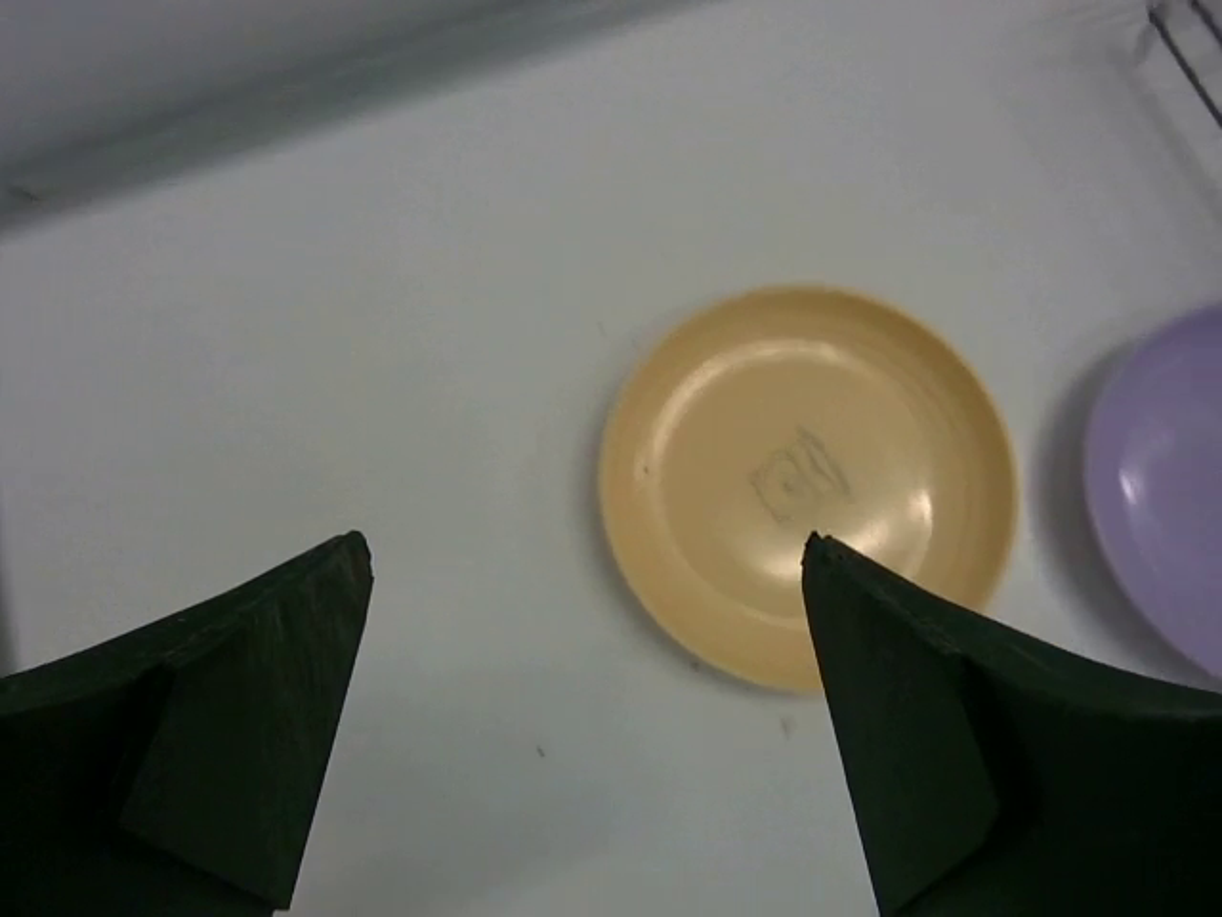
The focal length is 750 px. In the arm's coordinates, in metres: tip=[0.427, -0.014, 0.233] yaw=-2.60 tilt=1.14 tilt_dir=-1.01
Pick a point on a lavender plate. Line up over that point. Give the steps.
Lavender plate: pixel (1156, 421)
Spot straight below the gripper: (622, 618)
Gap right in the image ≈ 0.267 m
Gap up in the image ≈ 0.093 m
Image right, in the arm's axes = (cos(yaw), sin(yaw)) = (cos(-2.60), sin(-2.60)) = (-0.857, -0.516)
Image up, in the arm's axes = (-sin(yaw), cos(yaw)) = (0.516, -0.857)
Move = gap right × image right + gap up × image up = 0.267 × (-0.857, -0.516) + 0.093 × (0.516, -0.857) = (-0.181, -0.217) m
New position = tip + move = (0.427, -0.014) + (-0.181, -0.217) = (0.246, -0.231) m
Distance to move = √((-0.181)² + (-0.217)²) = 0.283 m
Lined up to begin with (within 0.02 m)? 0.283 ≥ 0.02, so no
